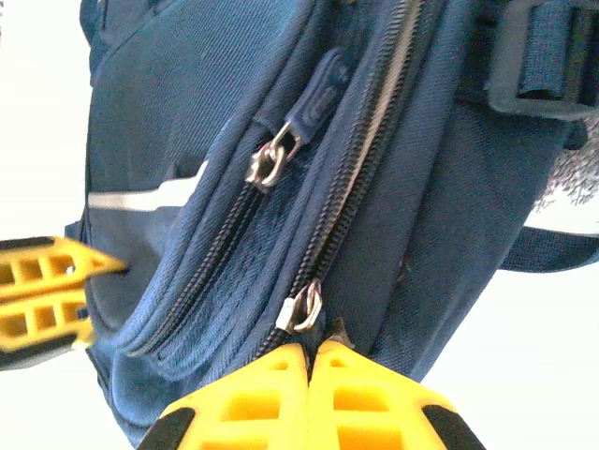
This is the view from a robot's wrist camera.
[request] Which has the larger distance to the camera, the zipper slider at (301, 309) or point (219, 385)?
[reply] The zipper slider at (301, 309)
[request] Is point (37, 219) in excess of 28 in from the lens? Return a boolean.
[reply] False
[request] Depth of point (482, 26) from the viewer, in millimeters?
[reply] 104 mm
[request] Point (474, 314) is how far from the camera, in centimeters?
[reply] 18.2 cm
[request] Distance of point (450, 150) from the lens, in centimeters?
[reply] 11.1 cm
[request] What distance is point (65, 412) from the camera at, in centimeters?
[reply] 41.7 cm
